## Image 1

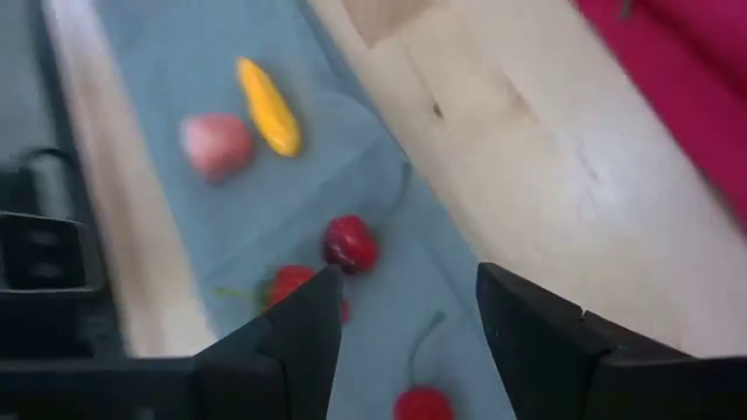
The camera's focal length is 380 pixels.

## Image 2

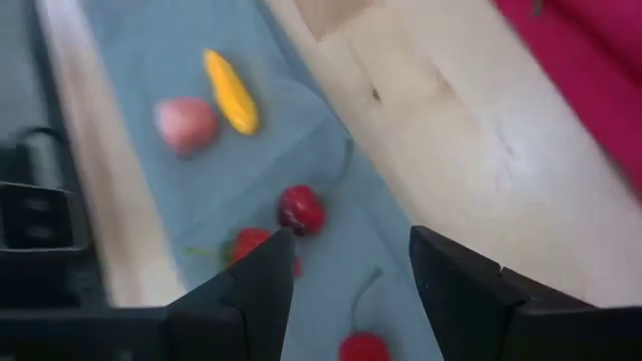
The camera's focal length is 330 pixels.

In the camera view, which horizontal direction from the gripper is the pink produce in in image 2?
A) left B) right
A)
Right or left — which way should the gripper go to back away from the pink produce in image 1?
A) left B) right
B)
